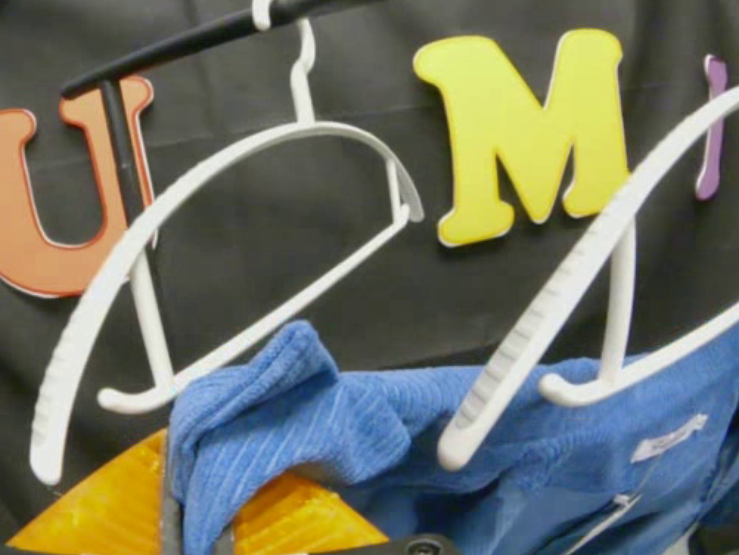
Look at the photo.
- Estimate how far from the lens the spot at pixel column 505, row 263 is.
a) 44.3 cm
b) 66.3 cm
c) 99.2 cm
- b
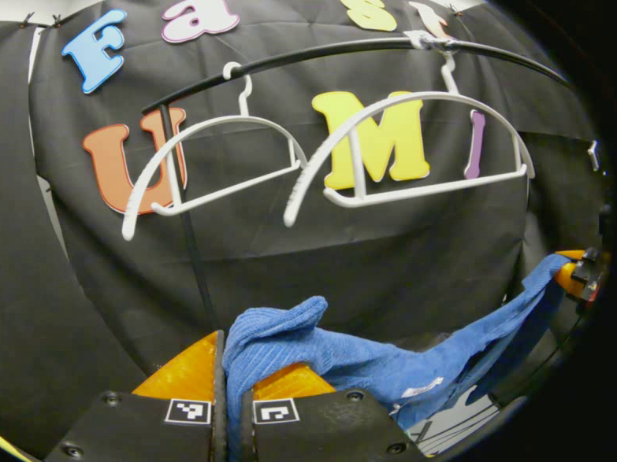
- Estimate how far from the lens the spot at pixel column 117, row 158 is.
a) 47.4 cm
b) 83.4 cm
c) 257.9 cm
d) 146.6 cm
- a
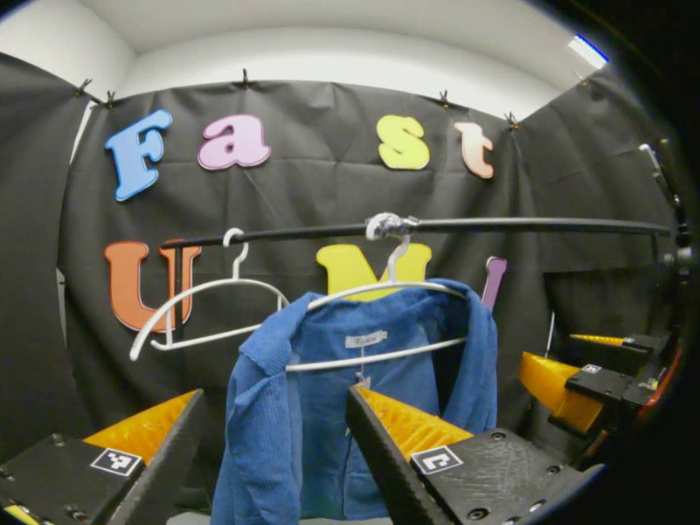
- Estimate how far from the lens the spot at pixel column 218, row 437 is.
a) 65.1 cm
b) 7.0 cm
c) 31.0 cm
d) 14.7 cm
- a
